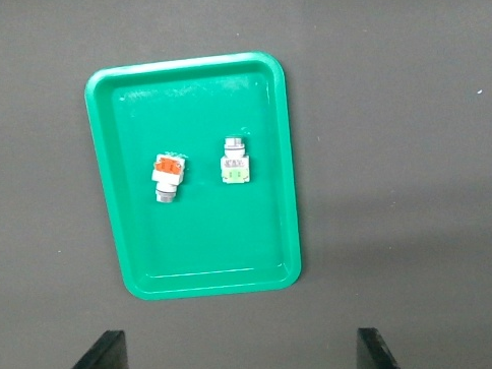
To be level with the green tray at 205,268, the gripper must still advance 434 millimeters.
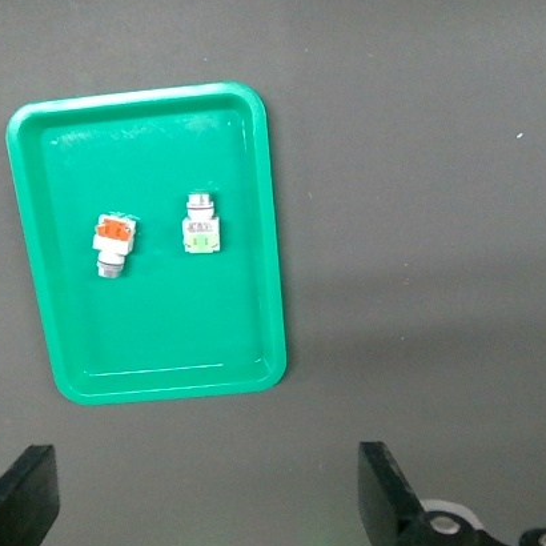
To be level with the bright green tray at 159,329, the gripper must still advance 430 millimeters.
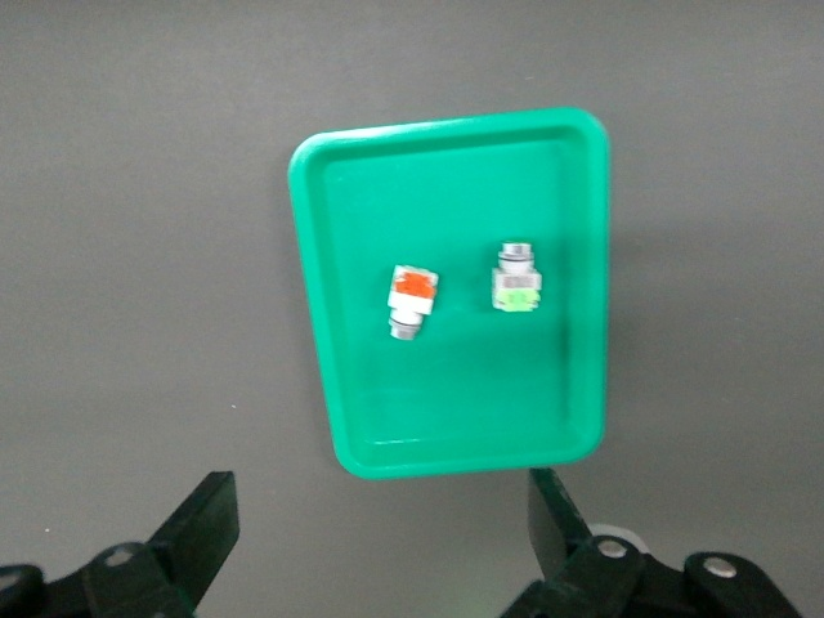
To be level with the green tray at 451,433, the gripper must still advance 345 millimeters.
